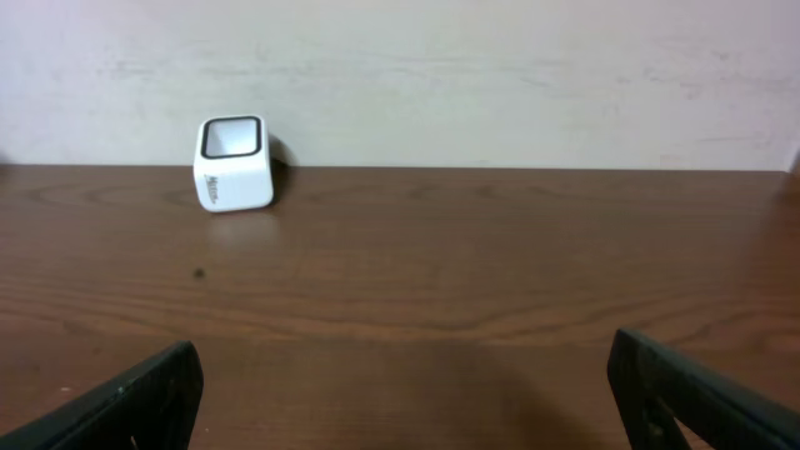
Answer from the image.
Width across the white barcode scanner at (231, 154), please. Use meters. It's about 0.084 meters across.
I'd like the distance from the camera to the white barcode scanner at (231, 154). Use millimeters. Roughly 479 millimeters from the viewpoint.
